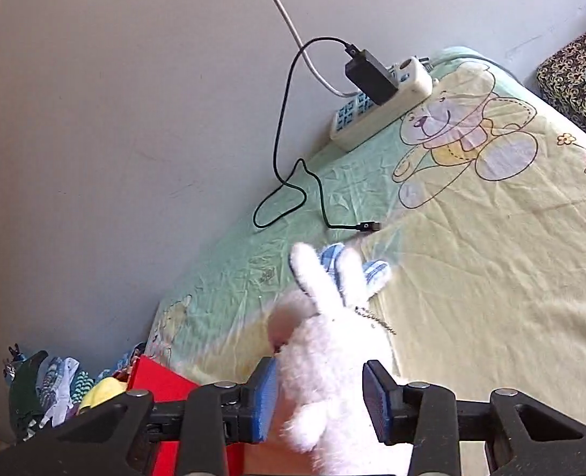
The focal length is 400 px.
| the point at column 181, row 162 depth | 68.4 cm. |
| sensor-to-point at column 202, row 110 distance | 62.9 cm. |
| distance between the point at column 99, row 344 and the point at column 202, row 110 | 73.0 cm. |
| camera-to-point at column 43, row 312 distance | 92.3 cm. |
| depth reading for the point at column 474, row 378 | 22.7 cm. |
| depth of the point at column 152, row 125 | 64.1 cm. |
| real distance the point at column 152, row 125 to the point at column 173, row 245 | 25.7 cm. |
